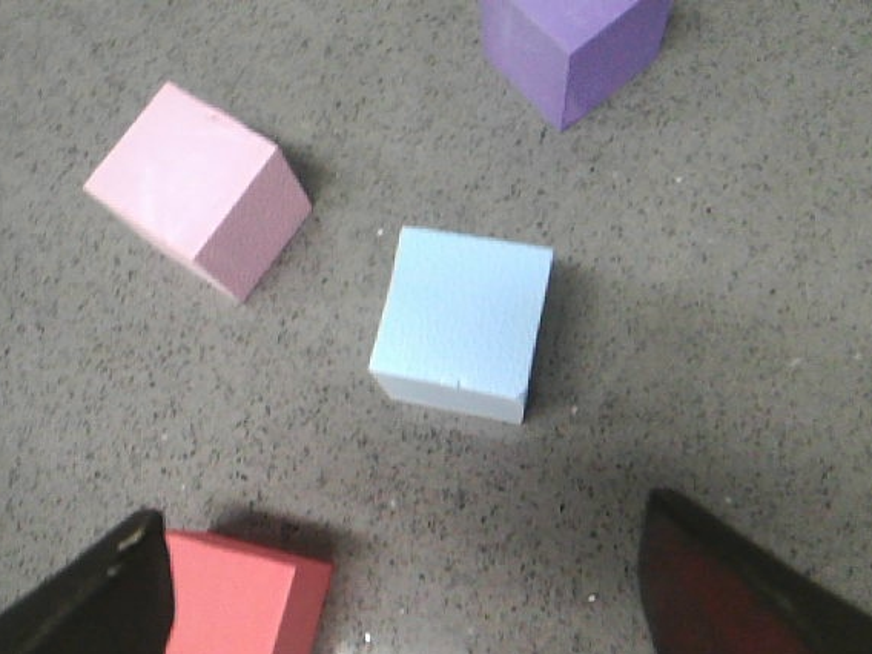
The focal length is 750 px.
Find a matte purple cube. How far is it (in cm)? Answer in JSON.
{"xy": [565, 52], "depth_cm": 30.7}
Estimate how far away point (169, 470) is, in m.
0.345
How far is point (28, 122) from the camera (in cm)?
40.6
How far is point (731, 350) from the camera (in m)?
0.327
